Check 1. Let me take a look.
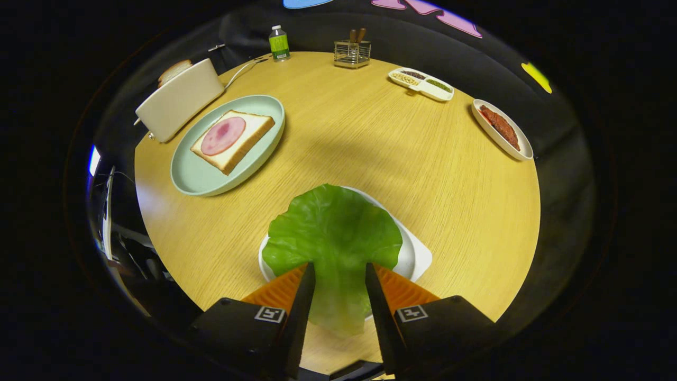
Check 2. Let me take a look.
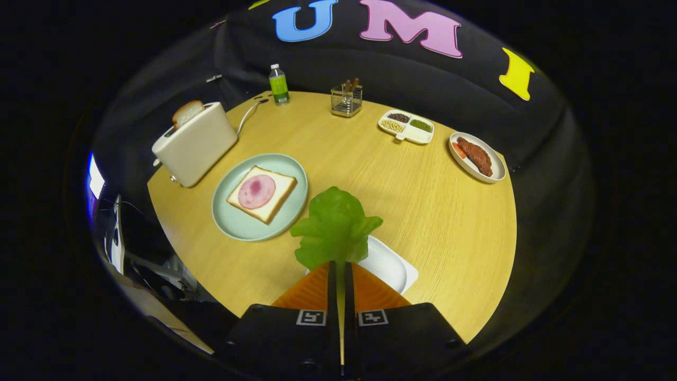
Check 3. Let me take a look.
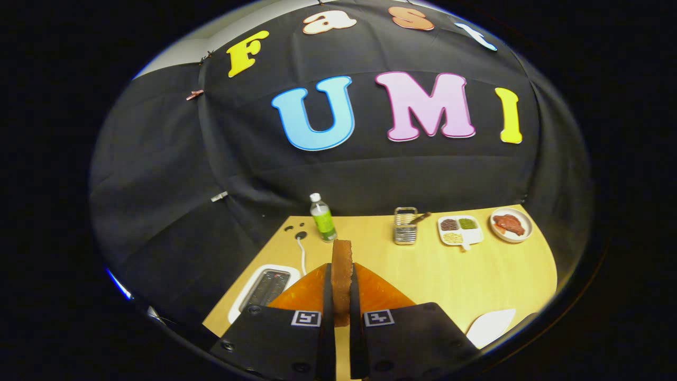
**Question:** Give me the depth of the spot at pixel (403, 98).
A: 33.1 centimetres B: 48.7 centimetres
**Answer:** B: 48.7 centimetres

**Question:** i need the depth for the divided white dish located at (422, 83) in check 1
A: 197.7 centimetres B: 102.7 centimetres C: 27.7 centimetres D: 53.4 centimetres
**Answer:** C: 27.7 centimetres

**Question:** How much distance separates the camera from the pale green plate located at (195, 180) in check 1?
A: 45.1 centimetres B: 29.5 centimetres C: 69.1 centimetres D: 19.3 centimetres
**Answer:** D: 19.3 centimetres

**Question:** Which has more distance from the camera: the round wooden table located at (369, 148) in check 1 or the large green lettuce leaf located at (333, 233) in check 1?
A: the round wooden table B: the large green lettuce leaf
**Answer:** A: the round wooden table

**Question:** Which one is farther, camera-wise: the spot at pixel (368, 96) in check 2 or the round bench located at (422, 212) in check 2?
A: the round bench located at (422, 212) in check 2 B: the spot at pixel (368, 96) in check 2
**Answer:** B: the spot at pixel (368, 96) in check 2

